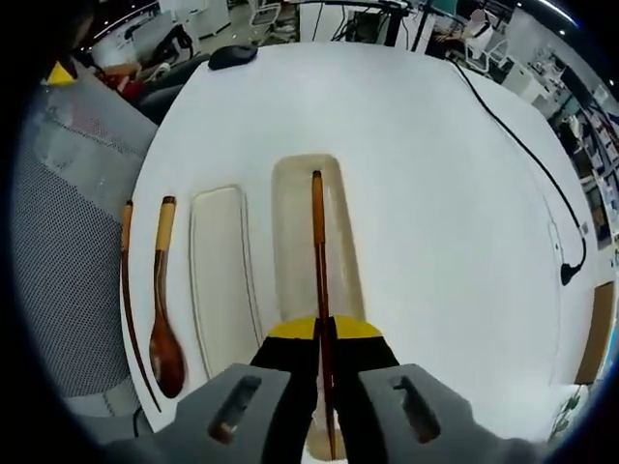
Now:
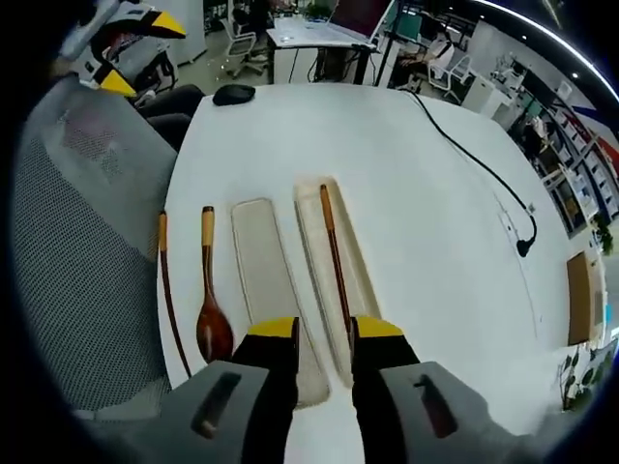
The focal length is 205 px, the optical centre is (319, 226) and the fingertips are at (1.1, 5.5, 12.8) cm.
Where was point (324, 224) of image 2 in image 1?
[311, 226]
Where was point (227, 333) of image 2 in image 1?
[179, 362]
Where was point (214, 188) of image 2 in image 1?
[187, 173]
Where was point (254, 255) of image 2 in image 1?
[211, 265]
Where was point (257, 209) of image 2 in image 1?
[223, 200]
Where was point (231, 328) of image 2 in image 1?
[183, 355]
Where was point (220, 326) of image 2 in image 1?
[171, 353]
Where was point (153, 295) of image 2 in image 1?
[116, 303]
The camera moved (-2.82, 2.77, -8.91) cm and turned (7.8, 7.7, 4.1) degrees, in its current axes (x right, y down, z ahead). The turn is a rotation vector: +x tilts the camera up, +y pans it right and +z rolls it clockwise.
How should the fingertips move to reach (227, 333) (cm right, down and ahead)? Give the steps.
Match in image 1: (179, 362)
Lens distortion: too large to triangulate
Depth by eye ~ 16.1 cm
Right of the camera ~ -8.7 cm
Down from the camera ~ 10.2 cm
From the fingertips = (right, down, depth) - fingertips = (-8.7, 10.2, 16.1) - (1.1, 5.5, 12.8) = (-9.8, 4.7, 3.3) cm
Is that point where the fingertips would close? no
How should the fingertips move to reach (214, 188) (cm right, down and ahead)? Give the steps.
Match in image 1: (187, 173)
Lens distortion: too large to triangulate
Depth by eye ~ 24.9 cm
Right of the camera ~ -14.3 cm
Down from the camera ~ -5.1 cm
From the fingertips = (right, down, depth) - fingertips = (-14.3, -5.1, 24.9) - (1.1, 5.5, 12.8) = (-15.4, -10.6, 12.1) cm
Is that point where the fingertips would close? no
